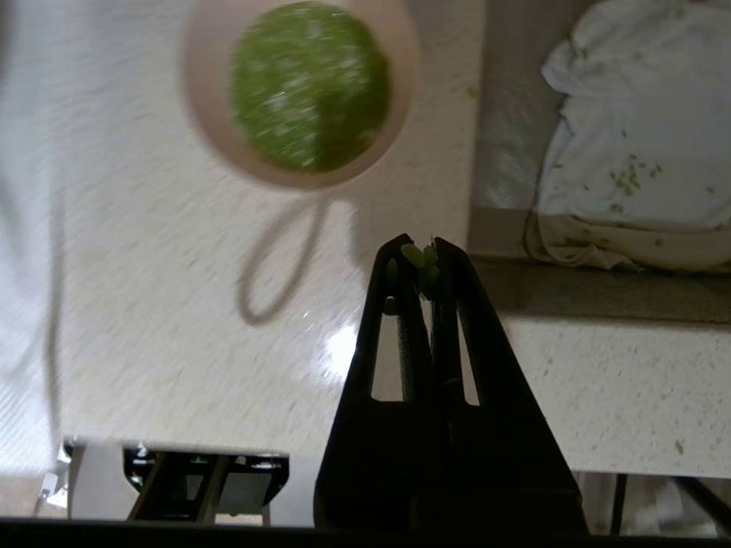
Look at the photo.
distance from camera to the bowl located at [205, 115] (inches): 10.3
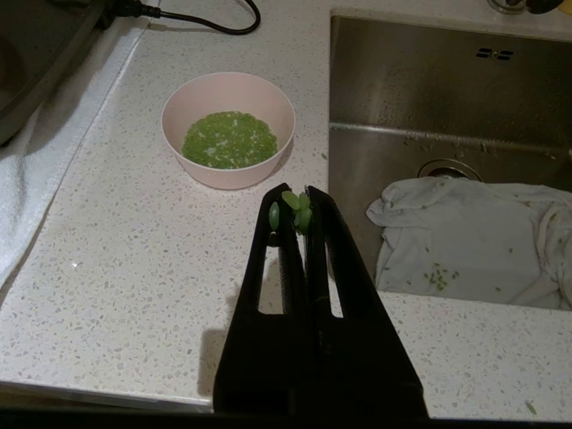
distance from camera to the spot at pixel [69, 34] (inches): 13.7
